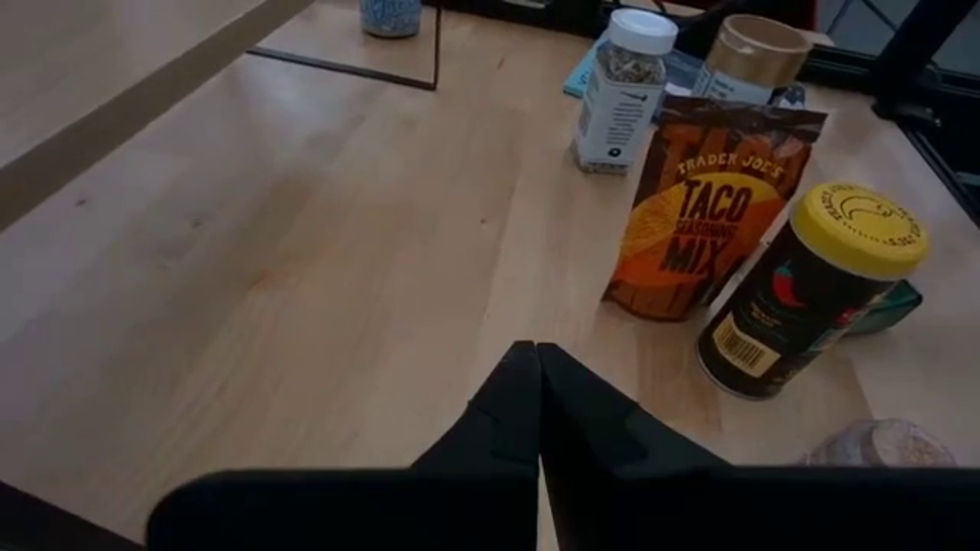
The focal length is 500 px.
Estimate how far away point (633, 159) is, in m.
0.380
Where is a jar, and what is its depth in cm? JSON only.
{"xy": [849, 245], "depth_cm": 18.9}
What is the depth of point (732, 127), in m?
0.222
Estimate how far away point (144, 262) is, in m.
0.273
